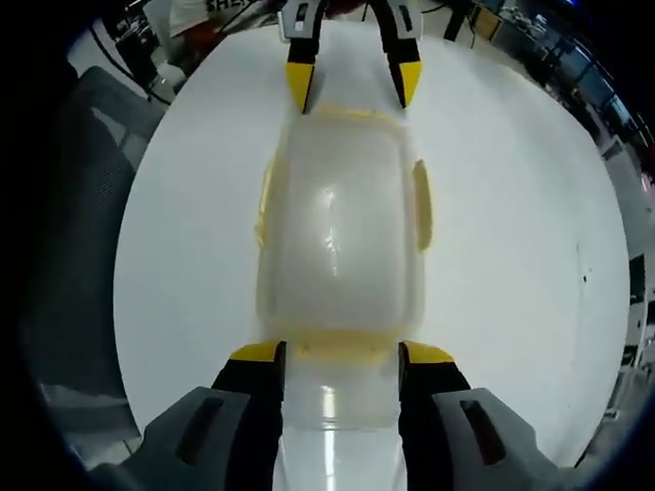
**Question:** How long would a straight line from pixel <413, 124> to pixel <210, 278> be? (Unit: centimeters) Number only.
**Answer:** 22.1

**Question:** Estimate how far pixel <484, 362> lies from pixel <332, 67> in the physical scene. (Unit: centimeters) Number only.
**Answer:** 34.2

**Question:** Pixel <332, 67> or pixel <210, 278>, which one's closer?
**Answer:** pixel <210, 278>

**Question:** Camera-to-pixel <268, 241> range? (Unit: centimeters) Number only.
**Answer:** 14.6

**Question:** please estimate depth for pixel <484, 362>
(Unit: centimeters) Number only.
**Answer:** 12.9

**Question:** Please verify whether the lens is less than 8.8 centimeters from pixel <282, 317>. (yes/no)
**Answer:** No.

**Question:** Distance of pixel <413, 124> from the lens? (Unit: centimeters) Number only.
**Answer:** 17.3

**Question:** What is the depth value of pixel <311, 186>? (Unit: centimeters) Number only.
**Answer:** 15.5

